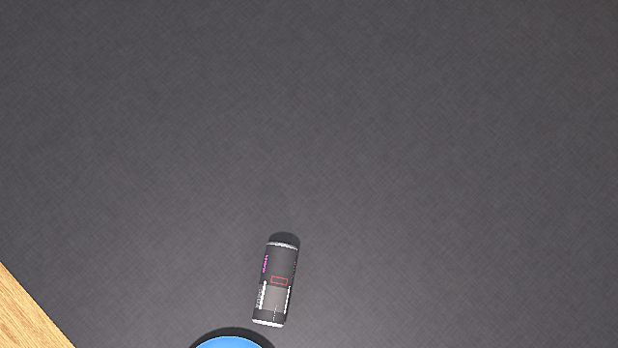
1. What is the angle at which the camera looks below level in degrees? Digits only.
77
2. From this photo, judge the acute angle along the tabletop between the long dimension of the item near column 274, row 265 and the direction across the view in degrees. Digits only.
80
